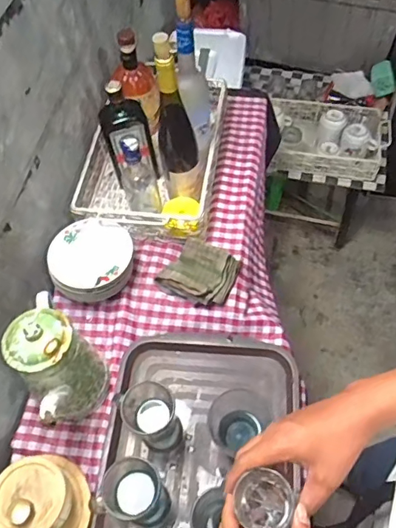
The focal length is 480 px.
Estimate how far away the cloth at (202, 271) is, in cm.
89.5
